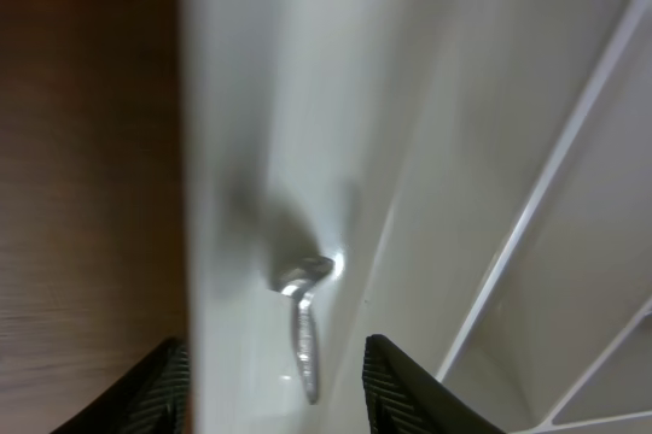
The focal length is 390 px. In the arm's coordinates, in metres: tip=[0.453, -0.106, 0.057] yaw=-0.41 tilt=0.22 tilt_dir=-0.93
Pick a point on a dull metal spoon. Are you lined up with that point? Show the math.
Dull metal spoon: at (297, 281)
Where the gripper would land: (244, 217)
Gap right in the picture ≈ 0.022 m
Gap up in the picture ≈ -0.035 m
Picture right, in the arm's axes = (cos(yaw), sin(yaw)) = (cos(-0.41), sin(-0.41)) = (0.917, -0.399)
Picture up, in the arm's axes = (-sin(yaw), cos(yaw)) = (0.399, 0.917)
Move = gap right × picture right + gap up × picture up = 0.022 × (0.917, -0.399) + (-0.035) × (0.399, 0.917) = (0.006, -0.041) m
New position = tip + move = (0.453, -0.106) + (0.006, -0.041) = (0.459, -0.147) m
Distance to move = √(0.006² + (-0.041)²) = 0.041 m
Lined up (within 0.02 m)? 0.041 ≥ 0.02, so no
